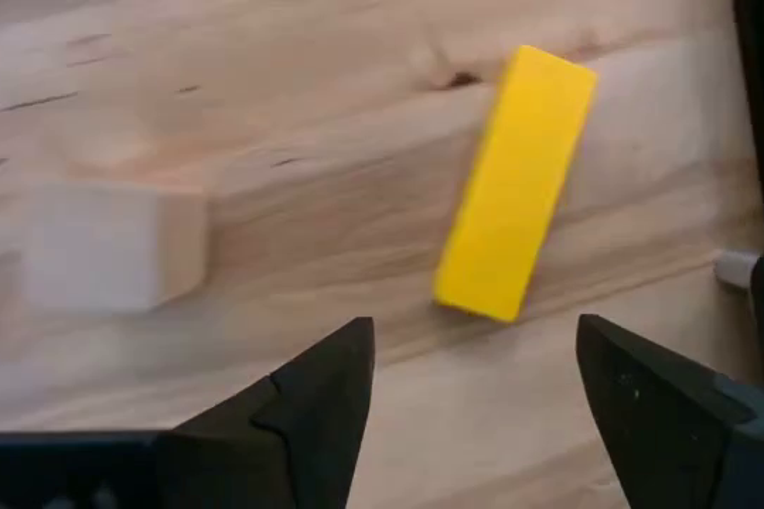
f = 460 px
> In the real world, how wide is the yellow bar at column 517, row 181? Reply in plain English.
2.6 cm or so.
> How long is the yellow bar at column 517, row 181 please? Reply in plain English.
Best guess, 7.6 cm.
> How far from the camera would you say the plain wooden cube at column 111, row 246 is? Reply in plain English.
Its depth is about 10.5 cm.
